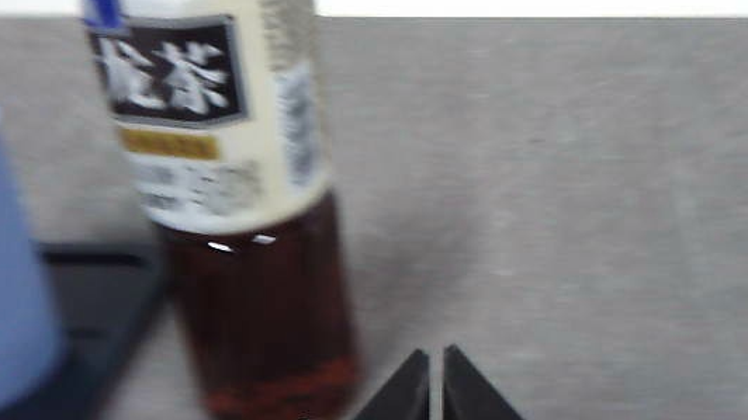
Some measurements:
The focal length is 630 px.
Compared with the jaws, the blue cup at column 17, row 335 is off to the left.
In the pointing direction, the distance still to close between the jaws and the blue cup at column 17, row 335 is 105 millimetres.
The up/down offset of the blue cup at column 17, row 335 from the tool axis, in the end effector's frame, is 57 millimetres down.
